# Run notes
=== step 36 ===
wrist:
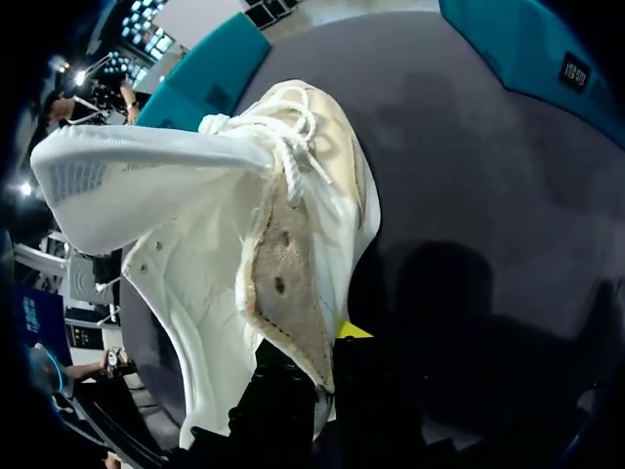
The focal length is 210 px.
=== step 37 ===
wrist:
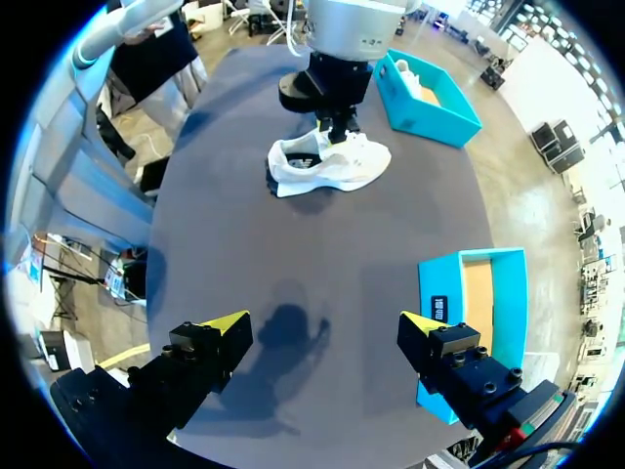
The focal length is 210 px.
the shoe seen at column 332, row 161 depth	368 mm.
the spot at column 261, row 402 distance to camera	322 mm.
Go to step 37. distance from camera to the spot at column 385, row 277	429 mm.
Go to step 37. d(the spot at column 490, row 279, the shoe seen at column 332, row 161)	564 mm.
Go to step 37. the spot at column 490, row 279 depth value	468 mm.
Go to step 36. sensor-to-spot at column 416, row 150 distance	149 mm.
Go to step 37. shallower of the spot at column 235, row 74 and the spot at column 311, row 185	The spot at column 311, row 185.
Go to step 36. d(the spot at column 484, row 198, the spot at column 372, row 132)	114 mm.
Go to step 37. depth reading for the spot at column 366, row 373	371 mm.
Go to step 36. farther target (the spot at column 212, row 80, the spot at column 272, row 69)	The spot at column 272, row 69.
